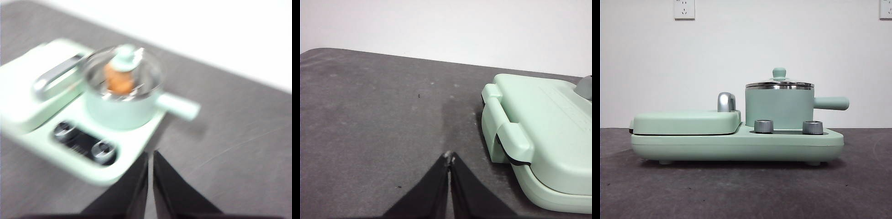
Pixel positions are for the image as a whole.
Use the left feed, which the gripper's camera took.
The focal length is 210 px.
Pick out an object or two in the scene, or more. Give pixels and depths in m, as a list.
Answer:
- orange-brown potato [119, 81]: 0.384 m

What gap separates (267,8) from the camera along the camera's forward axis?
58.6 centimetres

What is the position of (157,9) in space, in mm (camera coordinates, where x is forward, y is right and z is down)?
(721, 29, -346)

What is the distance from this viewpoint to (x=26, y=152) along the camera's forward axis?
403mm

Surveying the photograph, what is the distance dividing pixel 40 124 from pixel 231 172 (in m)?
0.391

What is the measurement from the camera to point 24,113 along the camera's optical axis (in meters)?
0.359

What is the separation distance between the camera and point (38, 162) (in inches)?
15.43

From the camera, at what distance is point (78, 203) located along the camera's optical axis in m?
0.350

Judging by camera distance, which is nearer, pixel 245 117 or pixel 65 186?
pixel 65 186

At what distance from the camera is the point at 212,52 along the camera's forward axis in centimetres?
72.7

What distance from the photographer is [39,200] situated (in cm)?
34.4

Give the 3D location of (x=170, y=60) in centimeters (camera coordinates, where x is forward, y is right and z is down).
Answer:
(72.0, 7.4, -17.0)

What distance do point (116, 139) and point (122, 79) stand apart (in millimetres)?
114

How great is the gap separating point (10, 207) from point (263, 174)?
1.579 feet

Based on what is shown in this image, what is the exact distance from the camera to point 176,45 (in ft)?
2.526

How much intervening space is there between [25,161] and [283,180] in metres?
0.523

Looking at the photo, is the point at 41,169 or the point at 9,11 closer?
the point at 41,169

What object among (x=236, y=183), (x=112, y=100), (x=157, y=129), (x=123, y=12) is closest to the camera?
(x=112, y=100)
